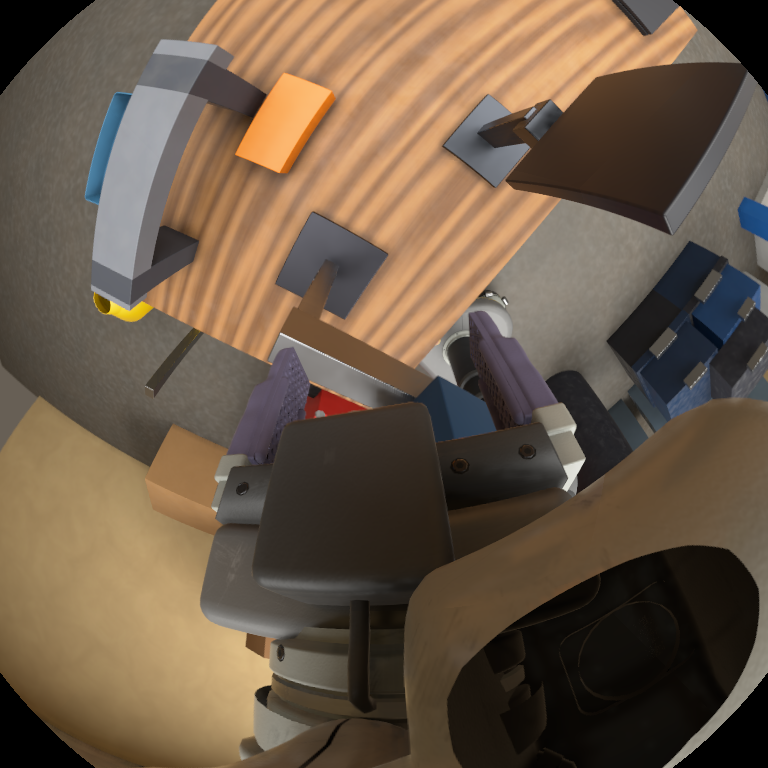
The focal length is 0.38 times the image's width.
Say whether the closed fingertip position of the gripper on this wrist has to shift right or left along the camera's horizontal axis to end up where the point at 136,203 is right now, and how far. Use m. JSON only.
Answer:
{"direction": "left", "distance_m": 0.314}

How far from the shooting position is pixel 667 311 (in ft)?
3.662

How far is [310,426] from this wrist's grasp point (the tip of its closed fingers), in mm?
105

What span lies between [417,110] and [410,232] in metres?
0.231

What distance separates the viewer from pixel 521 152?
0.351 m

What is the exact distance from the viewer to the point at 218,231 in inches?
17.31

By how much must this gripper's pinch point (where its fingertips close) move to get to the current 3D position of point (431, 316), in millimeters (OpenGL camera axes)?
(99, 121, -425)

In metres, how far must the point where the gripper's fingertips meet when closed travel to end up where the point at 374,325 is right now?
0.449

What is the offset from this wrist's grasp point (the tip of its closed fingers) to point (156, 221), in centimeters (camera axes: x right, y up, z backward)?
(-31.7, 20.8, -11.2)

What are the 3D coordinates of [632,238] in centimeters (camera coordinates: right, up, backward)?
(140.8, 82.4, -106.0)

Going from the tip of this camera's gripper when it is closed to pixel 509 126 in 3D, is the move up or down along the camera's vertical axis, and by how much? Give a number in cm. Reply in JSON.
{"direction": "up", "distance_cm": 31.6}

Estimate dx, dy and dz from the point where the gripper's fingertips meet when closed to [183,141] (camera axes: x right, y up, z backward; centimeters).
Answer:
(-25.1, 28.5, -5.0)

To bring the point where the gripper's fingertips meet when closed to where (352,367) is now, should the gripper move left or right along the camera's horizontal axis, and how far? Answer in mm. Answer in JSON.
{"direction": "left", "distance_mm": 32}

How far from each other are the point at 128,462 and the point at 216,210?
3291 millimetres

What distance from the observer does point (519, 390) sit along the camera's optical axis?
0.095m

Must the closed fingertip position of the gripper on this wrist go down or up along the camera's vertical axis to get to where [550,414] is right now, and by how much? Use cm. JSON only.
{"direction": "down", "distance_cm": 2.8}

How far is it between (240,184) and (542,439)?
57.5 cm

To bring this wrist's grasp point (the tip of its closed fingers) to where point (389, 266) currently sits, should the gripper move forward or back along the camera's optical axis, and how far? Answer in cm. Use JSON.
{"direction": "forward", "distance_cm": 35.5}

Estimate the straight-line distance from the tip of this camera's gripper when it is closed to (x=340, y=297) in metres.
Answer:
0.417

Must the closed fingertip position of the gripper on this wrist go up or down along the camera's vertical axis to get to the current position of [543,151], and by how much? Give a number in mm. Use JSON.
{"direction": "up", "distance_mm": 204}
